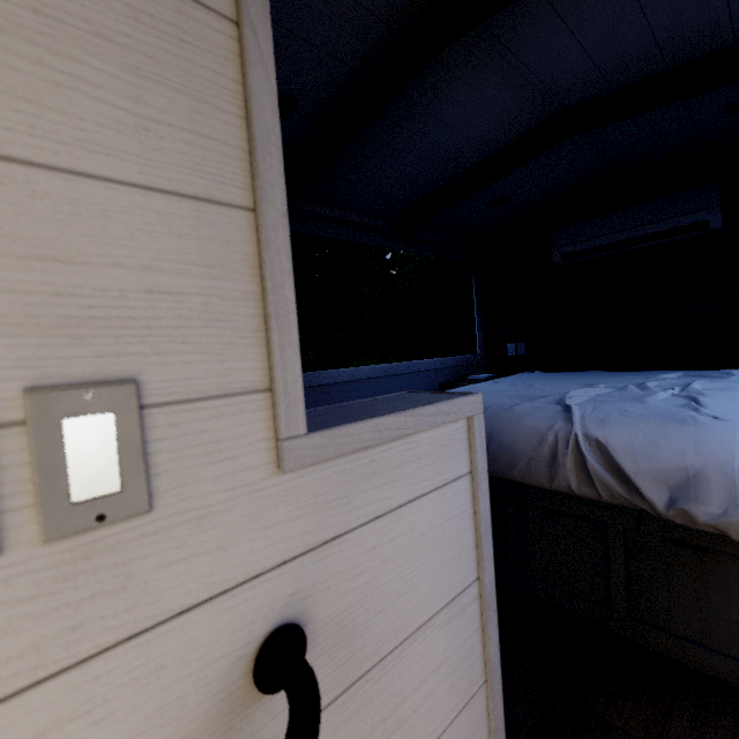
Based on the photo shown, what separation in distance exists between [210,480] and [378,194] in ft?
8.70

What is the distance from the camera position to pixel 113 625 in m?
0.35

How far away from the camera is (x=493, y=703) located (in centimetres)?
76

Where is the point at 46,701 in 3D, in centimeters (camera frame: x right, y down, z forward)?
(-28, 28, 32)

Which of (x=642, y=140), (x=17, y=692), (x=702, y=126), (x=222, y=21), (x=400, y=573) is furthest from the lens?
(x=642, y=140)

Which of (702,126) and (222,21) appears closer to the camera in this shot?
(222,21)

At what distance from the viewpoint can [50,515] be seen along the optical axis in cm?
31

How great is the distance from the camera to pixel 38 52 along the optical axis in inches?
12.7

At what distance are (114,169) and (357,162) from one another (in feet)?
7.13

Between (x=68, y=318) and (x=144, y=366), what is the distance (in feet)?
0.24

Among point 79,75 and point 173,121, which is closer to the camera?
point 79,75

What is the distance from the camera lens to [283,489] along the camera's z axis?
1.54 feet

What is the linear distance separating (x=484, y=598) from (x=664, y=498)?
2.54ft

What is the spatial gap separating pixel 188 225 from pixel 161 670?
0.46m

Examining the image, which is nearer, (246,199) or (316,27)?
(246,199)

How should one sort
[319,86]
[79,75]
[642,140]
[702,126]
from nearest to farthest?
[79,75] < [319,86] < [702,126] < [642,140]

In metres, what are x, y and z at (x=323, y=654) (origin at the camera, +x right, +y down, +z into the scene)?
(-0.06, 0.39, 0.50)

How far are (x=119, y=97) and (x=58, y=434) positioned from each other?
1.07 ft

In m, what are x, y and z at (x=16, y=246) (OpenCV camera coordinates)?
(-0.30, -0.10, 0.31)

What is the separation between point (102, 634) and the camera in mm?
343

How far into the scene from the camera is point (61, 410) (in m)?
0.32

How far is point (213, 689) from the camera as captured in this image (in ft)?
1.34

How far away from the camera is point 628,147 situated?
2.51 meters
